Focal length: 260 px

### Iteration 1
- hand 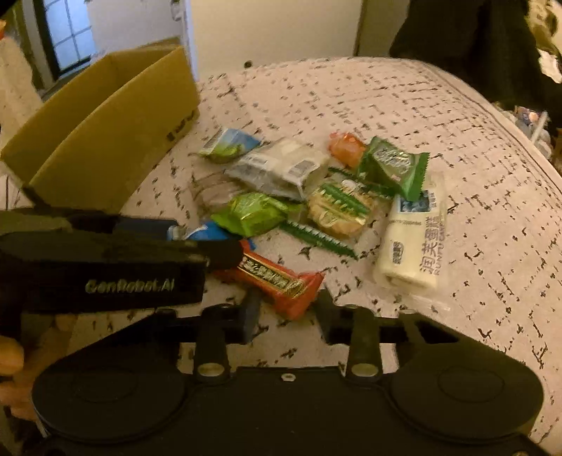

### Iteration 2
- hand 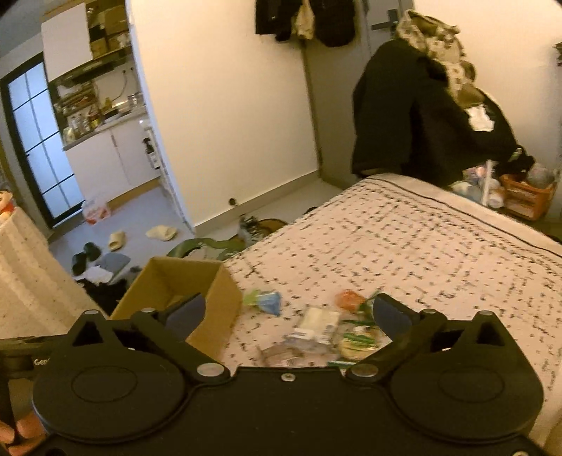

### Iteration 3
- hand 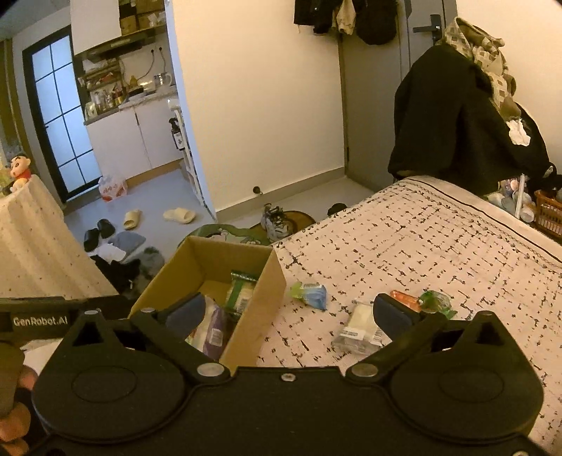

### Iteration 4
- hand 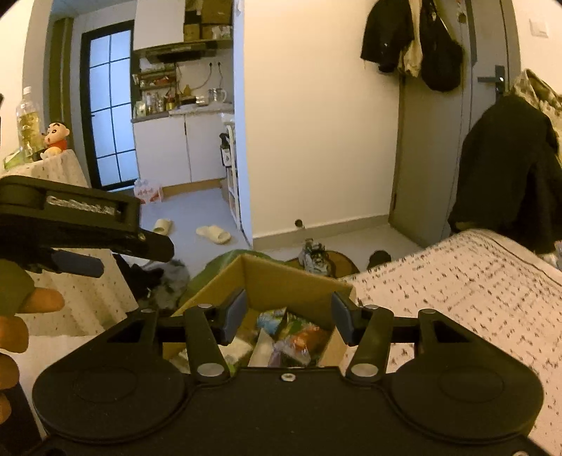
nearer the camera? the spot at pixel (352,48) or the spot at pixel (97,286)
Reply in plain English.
For the spot at pixel (352,48) versus the spot at pixel (97,286), closer to the camera is the spot at pixel (97,286).
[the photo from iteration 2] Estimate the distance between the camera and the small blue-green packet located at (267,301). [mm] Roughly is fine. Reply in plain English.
The estimated depth of the small blue-green packet located at (267,301) from the camera is 404 millimetres.
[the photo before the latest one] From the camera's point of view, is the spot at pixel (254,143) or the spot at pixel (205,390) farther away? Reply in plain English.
Of the spot at pixel (205,390) and the spot at pixel (254,143), the camera is farther from the spot at pixel (254,143).
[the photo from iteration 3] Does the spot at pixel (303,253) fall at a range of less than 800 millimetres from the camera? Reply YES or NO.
YES.
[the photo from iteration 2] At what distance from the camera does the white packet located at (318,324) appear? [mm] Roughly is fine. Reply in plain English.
Measured from the camera, the white packet located at (318,324) is 344 millimetres away.
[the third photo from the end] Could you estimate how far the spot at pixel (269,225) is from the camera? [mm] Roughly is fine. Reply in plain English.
The spot at pixel (269,225) appears at a camera distance of 1437 millimetres.
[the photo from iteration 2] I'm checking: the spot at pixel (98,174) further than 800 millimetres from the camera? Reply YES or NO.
YES.
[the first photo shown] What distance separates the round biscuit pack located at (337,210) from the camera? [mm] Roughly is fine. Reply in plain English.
As far as I can tell, the round biscuit pack located at (337,210) is 193 millimetres from the camera.
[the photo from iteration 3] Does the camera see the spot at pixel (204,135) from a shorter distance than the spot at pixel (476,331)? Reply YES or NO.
NO.
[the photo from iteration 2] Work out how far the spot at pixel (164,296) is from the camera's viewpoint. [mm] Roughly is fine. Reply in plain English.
The depth of the spot at pixel (164,296) is 436 millimetres.
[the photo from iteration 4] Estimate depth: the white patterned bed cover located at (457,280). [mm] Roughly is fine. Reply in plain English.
The z-distance from the camera to the white patterned bed cover located at (457,280) is 401 millimetres.
